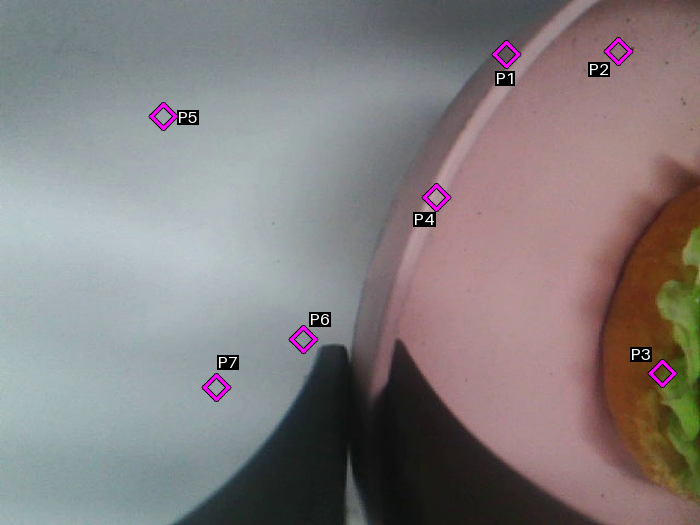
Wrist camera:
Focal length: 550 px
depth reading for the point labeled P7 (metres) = 0.228
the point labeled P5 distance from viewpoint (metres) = 0.202
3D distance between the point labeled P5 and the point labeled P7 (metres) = 0.110
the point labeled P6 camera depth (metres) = 0.242
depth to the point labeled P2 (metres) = 0.130
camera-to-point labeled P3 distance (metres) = 0.138
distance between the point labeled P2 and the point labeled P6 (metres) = 0.165
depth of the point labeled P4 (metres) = 0.095
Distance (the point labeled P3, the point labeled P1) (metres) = 0.090
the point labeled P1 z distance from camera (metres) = 0.104
